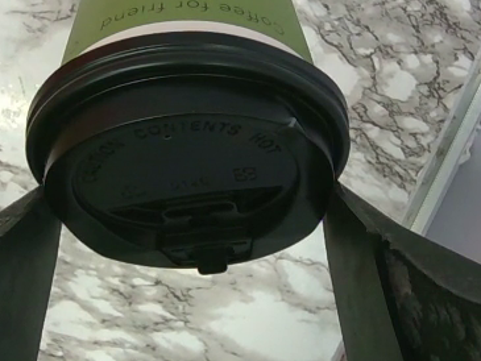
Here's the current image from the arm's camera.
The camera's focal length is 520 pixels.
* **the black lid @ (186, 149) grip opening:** 80 mm
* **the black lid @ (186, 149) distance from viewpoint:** 120 mm
